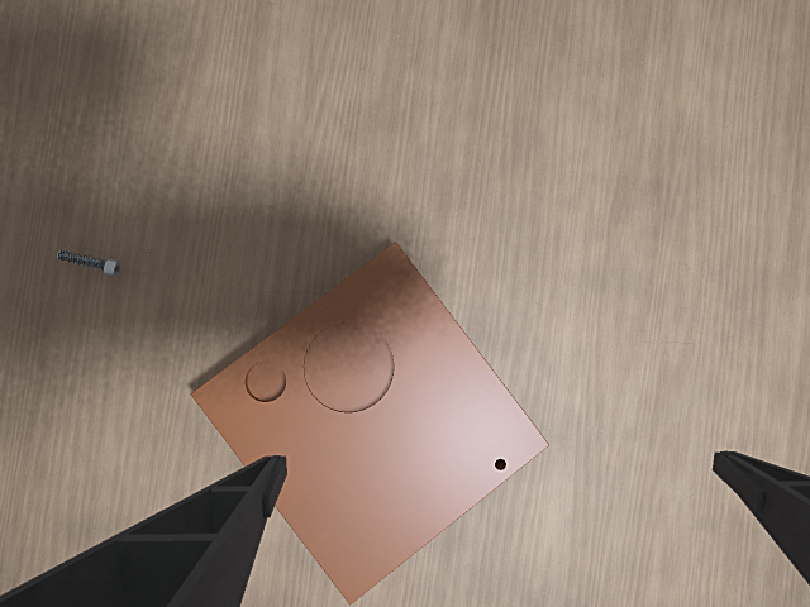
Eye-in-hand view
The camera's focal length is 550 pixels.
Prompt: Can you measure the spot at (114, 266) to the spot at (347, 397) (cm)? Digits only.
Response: 14.7

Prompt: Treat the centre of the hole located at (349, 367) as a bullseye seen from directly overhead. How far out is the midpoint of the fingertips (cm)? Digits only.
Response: 4.0

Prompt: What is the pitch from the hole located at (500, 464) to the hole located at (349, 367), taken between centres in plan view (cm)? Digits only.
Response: 10.0

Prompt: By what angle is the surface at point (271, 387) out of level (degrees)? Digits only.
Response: 0

